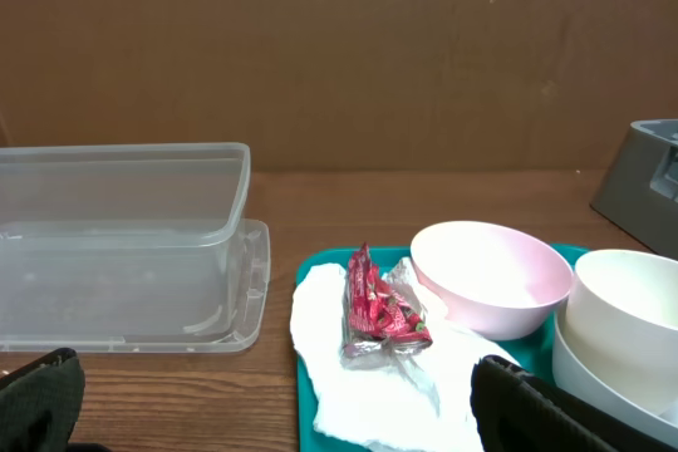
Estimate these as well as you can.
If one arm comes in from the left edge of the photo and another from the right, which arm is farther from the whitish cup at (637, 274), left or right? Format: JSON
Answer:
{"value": "left"}
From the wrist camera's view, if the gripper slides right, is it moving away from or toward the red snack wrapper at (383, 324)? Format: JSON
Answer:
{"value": "toward"}
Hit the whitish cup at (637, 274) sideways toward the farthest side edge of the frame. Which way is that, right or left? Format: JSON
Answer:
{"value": "left"}
